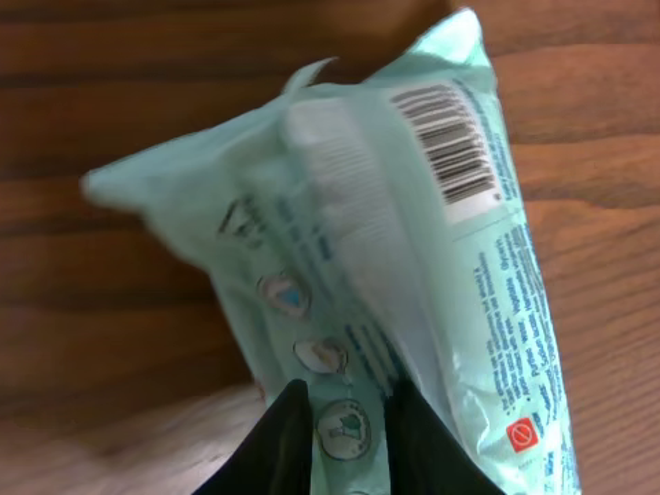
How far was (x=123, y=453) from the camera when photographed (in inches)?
3.93

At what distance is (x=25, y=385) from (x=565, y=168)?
0.14m

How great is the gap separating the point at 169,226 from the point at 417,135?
0.169 feet

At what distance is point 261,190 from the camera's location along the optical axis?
8.3 centimetres

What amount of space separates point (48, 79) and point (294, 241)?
2.29 inches

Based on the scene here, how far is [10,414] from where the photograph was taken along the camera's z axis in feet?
0.31

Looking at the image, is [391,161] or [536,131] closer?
[391,161]

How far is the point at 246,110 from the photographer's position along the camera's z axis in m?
0.10

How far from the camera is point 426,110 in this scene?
0.08 metres

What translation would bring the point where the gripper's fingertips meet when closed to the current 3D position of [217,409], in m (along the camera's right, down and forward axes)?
(-0.028, 0.003, 0.008)

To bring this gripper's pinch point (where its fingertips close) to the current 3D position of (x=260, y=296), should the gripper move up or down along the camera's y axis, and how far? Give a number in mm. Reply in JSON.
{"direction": "up", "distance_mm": 24}

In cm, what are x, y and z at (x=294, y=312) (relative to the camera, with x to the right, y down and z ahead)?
(-0.7, 1.3, 9.0)

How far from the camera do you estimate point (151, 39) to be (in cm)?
9.2

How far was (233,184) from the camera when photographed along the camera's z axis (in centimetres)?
8.5

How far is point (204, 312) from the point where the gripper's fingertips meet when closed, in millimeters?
36

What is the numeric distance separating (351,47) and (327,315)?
0.199 ft

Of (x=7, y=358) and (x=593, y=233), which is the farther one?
(x=593, y=233)

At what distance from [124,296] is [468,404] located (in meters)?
0.07

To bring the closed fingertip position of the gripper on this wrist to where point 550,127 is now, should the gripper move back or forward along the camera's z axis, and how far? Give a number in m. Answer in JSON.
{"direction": "forward", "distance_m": 0.020}

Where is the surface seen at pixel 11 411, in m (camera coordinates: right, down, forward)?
(-0.066, 0.034, 0.094)

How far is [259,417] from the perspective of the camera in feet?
0.26

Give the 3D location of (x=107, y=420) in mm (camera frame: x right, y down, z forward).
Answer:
(-48, 38, 98)

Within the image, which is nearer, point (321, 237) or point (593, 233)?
point (321, 237)

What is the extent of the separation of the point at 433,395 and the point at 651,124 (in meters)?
0.10

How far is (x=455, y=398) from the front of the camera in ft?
0.28
